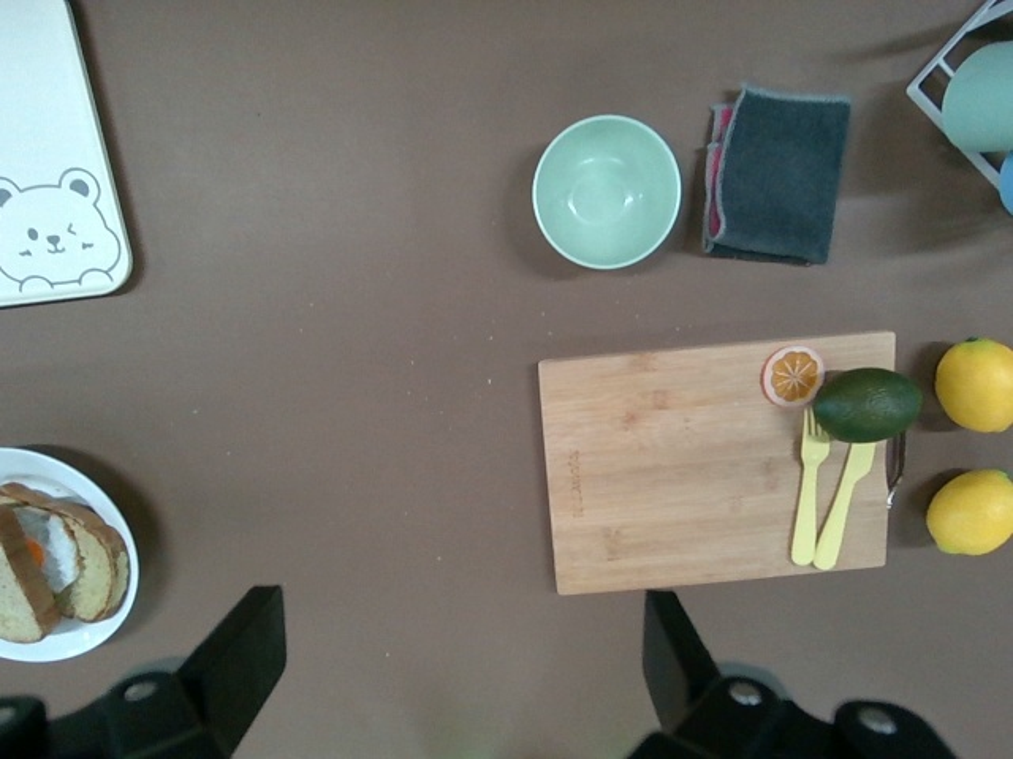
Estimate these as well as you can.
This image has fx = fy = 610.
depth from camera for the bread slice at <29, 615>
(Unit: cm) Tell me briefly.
The z-distance from the camera to the bread slice at <29, 615> is 56.2 centimeters.
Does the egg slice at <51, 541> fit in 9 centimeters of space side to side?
Yes
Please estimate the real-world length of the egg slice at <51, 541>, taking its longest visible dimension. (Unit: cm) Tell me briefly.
A ruler laid along the egg slice at <51, 541> would read about 7.9 centimeters.
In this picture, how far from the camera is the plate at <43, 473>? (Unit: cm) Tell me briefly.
Relative to the camera, the plate at <43, 473> sits at a depth of 58.1 centimeters.
